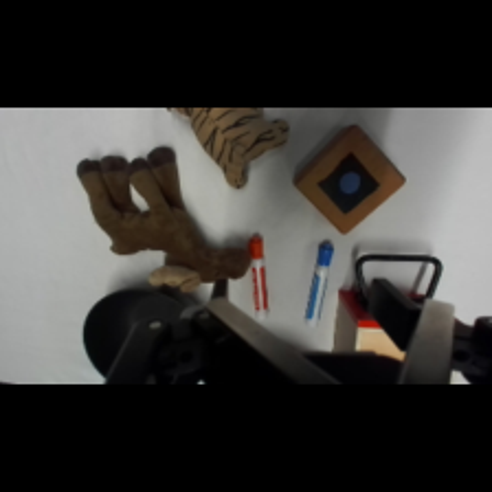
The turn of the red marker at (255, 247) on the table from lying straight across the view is 84°.
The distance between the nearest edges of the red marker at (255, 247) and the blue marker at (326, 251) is 5.8cm.
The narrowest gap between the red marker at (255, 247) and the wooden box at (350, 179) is 8.0cm.
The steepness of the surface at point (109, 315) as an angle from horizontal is 58°.
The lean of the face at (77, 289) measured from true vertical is 90°.
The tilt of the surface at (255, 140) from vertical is 51°.
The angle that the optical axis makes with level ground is 71°.
